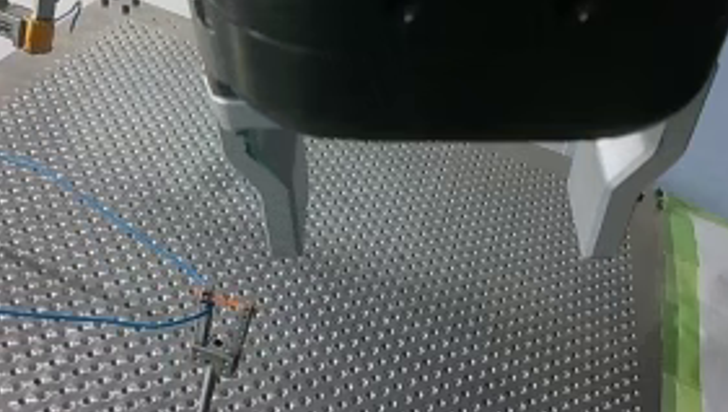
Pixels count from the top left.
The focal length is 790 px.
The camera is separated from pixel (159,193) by 81 centimeters.
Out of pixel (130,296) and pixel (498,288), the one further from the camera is pixel (498,288).
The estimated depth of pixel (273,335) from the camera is 70 centimeters.
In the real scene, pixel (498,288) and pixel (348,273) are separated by 17 centimeters, point to point.
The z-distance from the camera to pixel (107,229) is 75 centimeters.
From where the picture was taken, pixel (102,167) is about 82 centimeters away.
